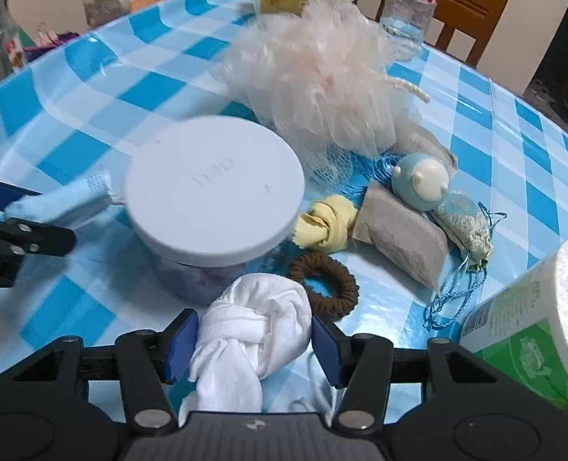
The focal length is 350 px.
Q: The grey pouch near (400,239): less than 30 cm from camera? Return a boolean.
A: true
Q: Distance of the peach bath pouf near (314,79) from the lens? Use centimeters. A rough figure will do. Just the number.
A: 23
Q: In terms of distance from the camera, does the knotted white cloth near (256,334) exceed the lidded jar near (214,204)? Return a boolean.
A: false
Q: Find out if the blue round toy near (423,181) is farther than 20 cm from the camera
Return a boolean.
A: true
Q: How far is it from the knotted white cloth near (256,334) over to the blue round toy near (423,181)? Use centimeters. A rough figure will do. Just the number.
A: 18
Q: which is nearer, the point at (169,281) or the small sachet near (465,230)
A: point at (169,281)
